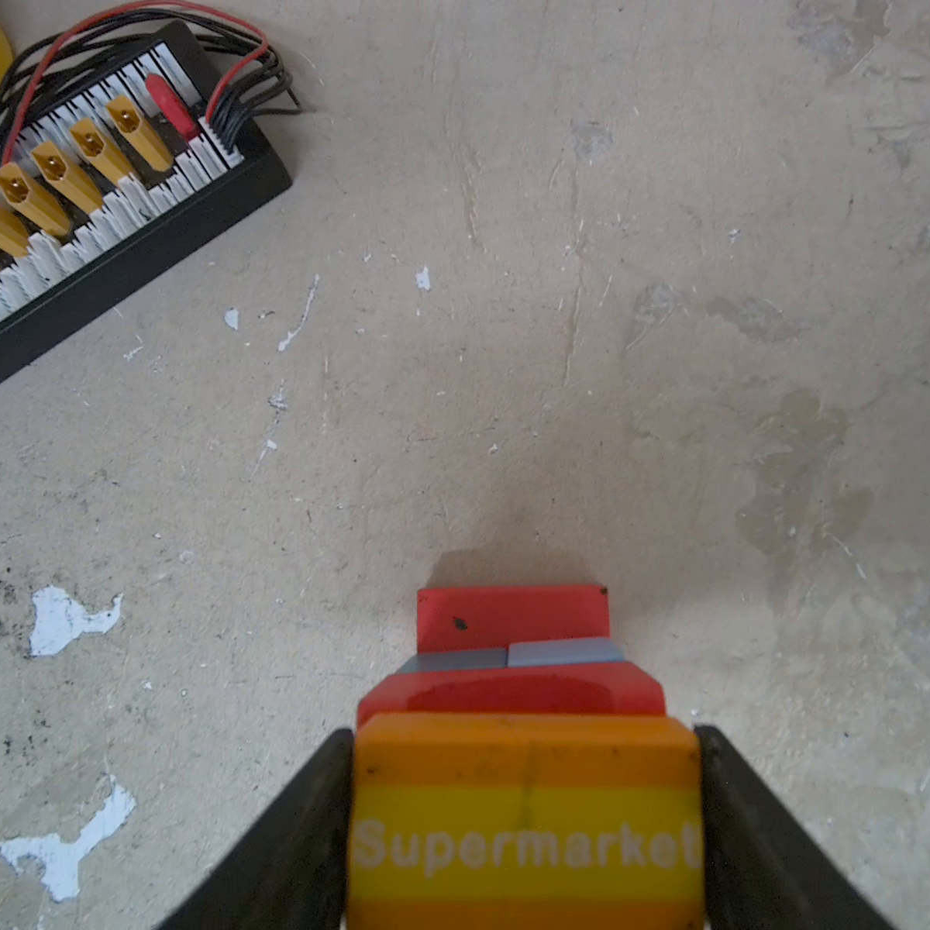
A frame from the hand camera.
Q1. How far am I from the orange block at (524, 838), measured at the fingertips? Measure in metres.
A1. The fingertips are 0.014 metres from the orange block at (524, 838).

